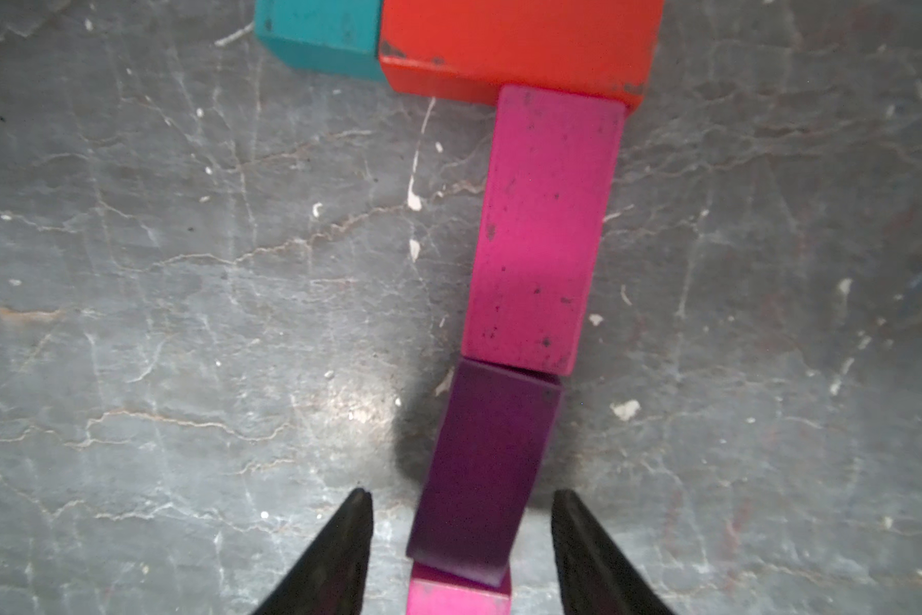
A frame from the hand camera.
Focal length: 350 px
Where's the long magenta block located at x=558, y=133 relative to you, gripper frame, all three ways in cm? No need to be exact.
2 to the right, 9 up, 2 forward

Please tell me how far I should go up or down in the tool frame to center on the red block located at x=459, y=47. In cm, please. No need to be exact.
10 up

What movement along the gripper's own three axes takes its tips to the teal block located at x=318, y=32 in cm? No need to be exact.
3 to the left, 10 up, 3 forward

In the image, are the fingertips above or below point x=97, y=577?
above

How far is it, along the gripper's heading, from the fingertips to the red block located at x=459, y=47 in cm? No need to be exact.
3

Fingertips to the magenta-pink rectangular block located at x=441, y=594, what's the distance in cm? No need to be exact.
3

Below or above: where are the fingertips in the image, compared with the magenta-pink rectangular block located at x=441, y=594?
above

